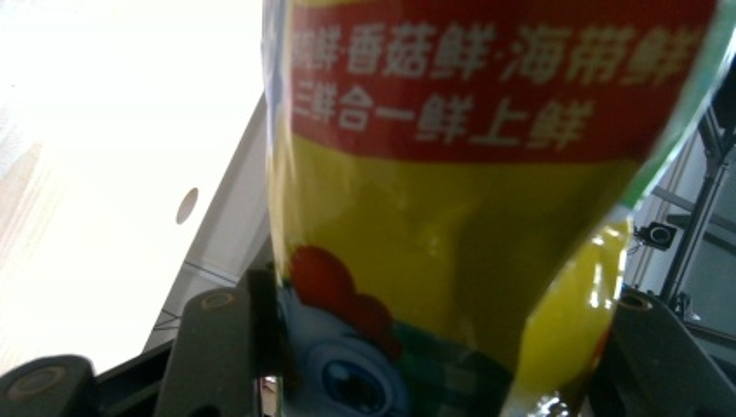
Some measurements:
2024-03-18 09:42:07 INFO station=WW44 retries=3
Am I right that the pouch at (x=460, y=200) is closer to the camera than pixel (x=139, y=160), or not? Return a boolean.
True
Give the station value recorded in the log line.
The station is WW44.
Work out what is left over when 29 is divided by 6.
Dividing 29 by 6 leaves a remainder of 5.
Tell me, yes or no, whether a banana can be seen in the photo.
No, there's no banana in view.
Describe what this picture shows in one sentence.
A shiny yellow and red packet with Chinese writing and a cartoon character is held up close between dark gripper fingers, with a bright white surface to the left.
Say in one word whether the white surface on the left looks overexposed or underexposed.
Overexposed
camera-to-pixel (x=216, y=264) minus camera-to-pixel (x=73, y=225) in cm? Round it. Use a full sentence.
From the viewpoint, pixel (x=216, y=264) is farther than pixel (x=73, y=225) by approximately 130 cm.
